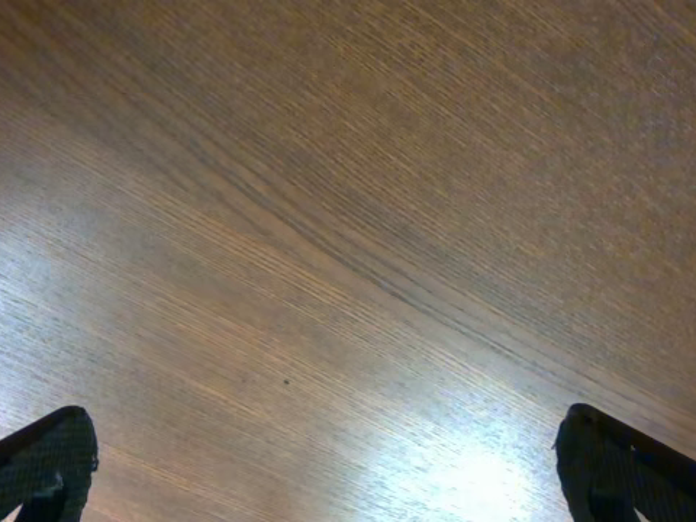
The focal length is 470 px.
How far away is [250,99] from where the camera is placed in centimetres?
21.6

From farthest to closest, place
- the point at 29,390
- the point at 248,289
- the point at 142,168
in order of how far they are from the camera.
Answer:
the point at 29,390 → the point at 248,289 → the point at 142,168

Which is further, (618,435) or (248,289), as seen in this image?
(248,289)

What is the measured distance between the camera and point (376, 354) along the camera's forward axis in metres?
0.263

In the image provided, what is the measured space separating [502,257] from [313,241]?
9.7 cm

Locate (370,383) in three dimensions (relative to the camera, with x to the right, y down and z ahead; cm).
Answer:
(1.3, 7.0, 27.0)

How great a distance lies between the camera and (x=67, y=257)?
0.789 feet

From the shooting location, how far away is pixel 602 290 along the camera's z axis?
252mm

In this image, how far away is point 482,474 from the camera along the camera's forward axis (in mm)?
294

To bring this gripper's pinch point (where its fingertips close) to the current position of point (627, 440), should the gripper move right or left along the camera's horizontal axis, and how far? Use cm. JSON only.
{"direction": "right", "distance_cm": 5.0}

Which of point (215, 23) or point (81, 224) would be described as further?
point (81, 224)

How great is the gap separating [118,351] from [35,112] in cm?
13.1

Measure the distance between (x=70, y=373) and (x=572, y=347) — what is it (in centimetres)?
28.5

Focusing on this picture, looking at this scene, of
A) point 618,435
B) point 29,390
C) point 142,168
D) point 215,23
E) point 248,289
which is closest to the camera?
point 618,435

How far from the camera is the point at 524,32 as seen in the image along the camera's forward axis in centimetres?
20.9

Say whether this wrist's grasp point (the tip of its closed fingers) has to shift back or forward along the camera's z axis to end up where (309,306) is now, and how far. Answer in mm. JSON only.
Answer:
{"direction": "forward", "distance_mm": 158}

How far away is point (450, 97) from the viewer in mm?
218

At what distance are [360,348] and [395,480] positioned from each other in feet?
0.320

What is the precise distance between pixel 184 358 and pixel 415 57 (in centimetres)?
19.7

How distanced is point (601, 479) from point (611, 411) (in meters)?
0.231

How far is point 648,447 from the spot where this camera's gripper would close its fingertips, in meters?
0.055

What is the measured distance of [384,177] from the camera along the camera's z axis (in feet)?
0.753

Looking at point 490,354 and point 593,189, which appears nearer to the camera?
point 593,189

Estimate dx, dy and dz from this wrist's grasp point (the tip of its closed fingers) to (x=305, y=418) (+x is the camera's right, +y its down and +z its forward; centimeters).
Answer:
(-2.1, 5.9, 18.2)

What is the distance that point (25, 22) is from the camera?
20.3cm

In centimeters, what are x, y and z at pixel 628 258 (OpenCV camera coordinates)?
(14.4, -0.1, 24.6)

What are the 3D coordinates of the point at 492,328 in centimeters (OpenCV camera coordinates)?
(7.8, 3.7, 25.9)
